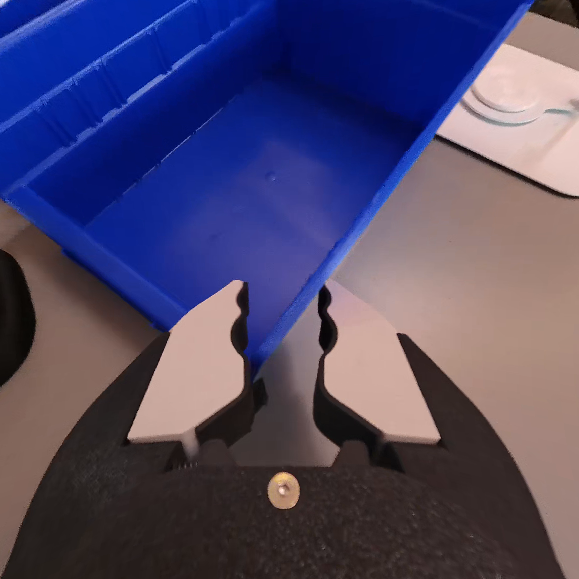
hey which is further back, the surface at (249, 123) or the surface at (353, 236)
the surface at (249, 123)

Need depth of the surface at (41, 288) from the camera.
Estimated at 20.1 cm.

please estimate depth for the surface at (213, 15)
Approximately 22.3 cm.

How far back from the lens is the surface at (163, 429)?
It's about 6.1 cm away.

Tell me the distance from the viewpoint to the surface at (1, 366).
Somewhere near 17.0 cm.

